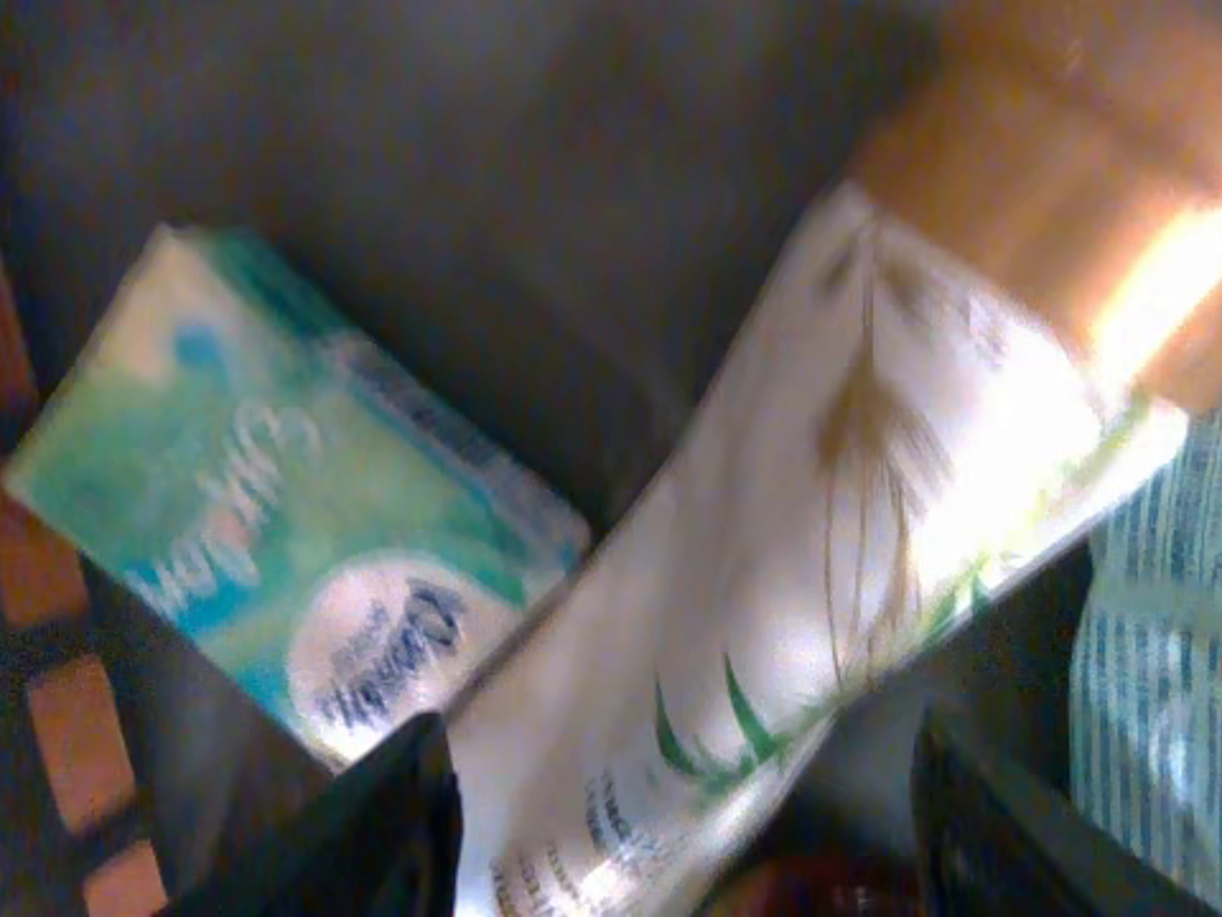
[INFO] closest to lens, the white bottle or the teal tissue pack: white bottle
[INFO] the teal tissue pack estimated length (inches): 2.8
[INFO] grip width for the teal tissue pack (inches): 2.0
